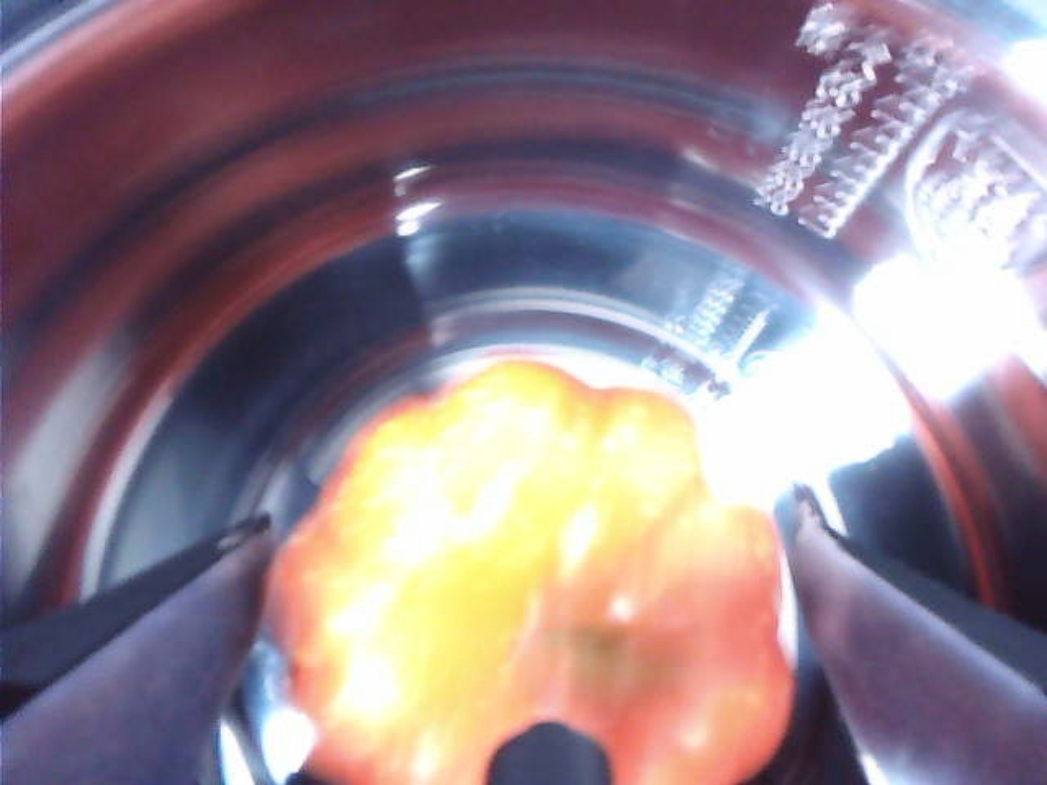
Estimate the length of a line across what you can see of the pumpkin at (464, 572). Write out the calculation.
True size ≈ 7.9 cm
Edges: (272, 572), (779, 572)
Apparent size = 779 - 272 = 507 px
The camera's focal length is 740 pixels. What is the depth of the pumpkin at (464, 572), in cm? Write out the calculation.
Distance from the camera = focal length × true size / apparent size = 740 × 7.9 / 507 = 11.5 cm
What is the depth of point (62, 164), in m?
0.110
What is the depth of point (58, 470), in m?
0.132
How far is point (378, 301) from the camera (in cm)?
17.3
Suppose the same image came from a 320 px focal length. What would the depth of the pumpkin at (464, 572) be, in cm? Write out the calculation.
Distance from the camera = focal length × true size / apparent size = 320 × 7.9 / 507 = 5.0 cm
